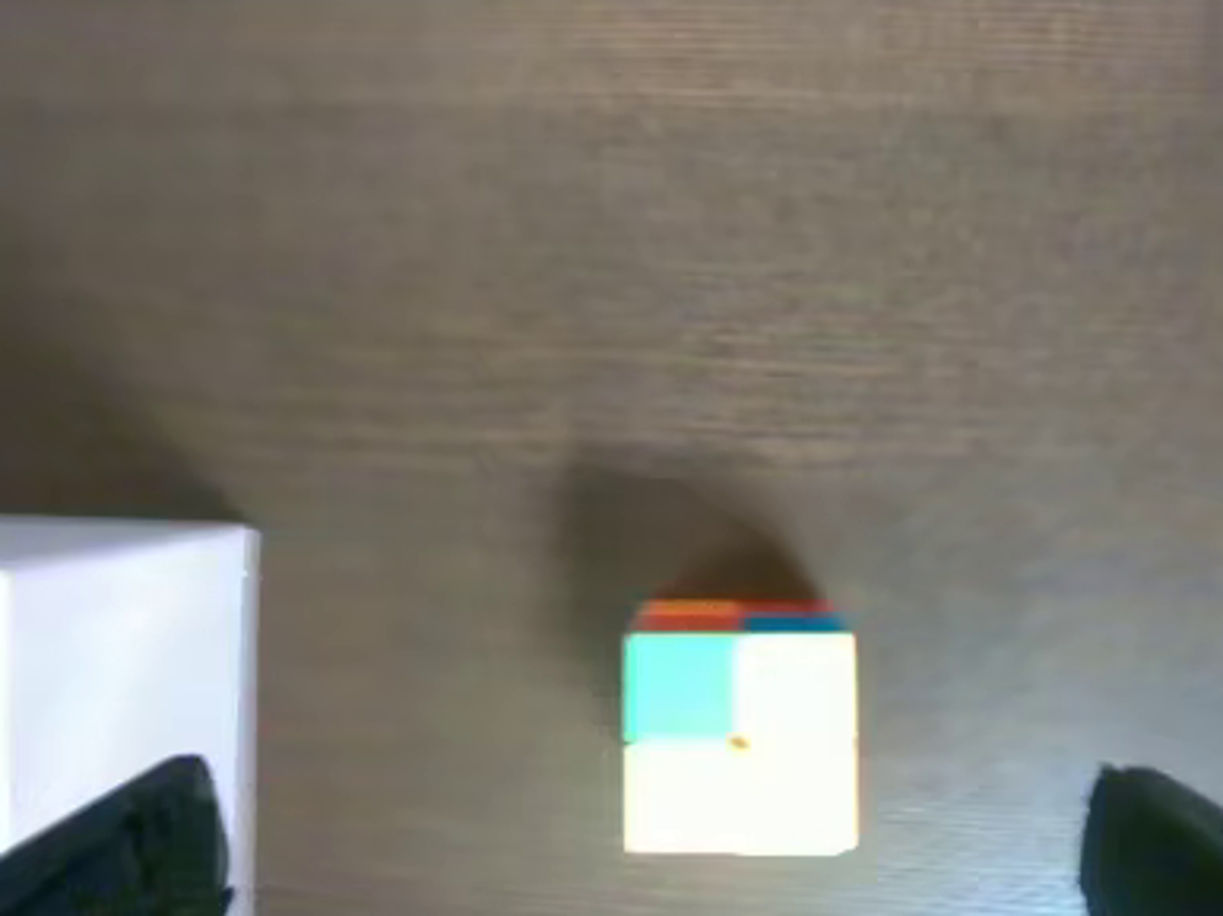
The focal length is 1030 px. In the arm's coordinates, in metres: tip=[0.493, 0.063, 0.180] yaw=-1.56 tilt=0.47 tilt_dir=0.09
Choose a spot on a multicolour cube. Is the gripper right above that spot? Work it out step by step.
Multicolour cube: at (742, 667)
Going straight down, the gripper lands at: (692, 598)
Gap right in the picture ≈ 0.012 m
Gap up in the picture ≈ -0.011 m
Picture right, in the arm's axes = (cos(yaw), sin(yaw)) = (cos(-1.56), sin(-1.56)) = (0.011, -1.000)
Picture up, in the arm's axes = (-sin(yaw), cos(yaw)) = (1.000, 0.011)
Move = gap right × picture right + gap up × picture up = 0.012 × (0.011, -1.000) + (-0.011) × (1.000, 0.011) = (-0.011, -0.012) m
Target = tip + move = (0.493, 0.063) + (-0.011, -0.012) = (0.482, 0.051) m
Distance to move = √((-0.011)² + (-0.012)²) = 0.016 m
Lined up (within 0.02 m)? 0.016 < 0.02, so yes
